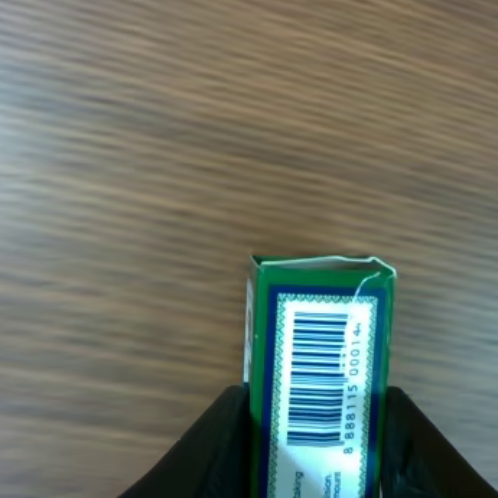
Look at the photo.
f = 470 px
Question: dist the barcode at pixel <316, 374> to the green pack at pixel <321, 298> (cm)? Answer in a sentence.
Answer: The actual distance between the barcode at pixel <316, 374> and the green pack at pixel <321, 298> is close to 1.4 cm.

